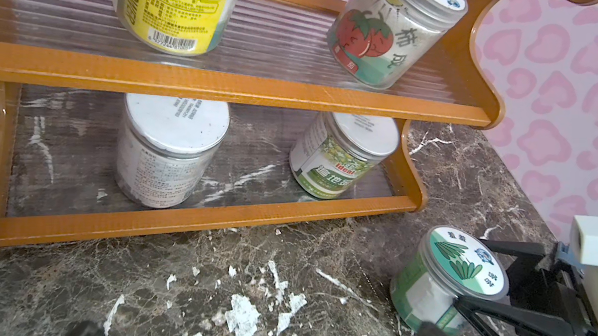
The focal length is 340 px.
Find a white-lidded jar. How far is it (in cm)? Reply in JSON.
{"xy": [172, 129], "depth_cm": 25.0}
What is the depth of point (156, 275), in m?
0.306
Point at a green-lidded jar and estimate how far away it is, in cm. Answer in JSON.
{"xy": [451, 268], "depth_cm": 33.7}
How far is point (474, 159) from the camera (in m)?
0.627
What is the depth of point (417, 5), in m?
0.255
